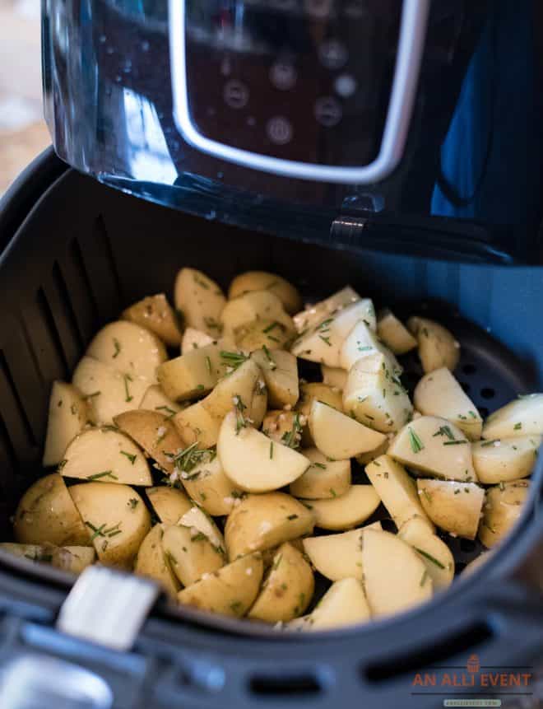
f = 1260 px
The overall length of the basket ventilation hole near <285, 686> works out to 2.5 cm.
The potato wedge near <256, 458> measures 2.7 cm across.
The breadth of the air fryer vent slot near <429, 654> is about 0.8 cm.
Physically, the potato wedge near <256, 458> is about 4.2 cm in length.
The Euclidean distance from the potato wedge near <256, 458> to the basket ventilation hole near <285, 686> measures 17.9 cm.
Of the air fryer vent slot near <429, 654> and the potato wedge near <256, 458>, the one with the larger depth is the potato wedge.
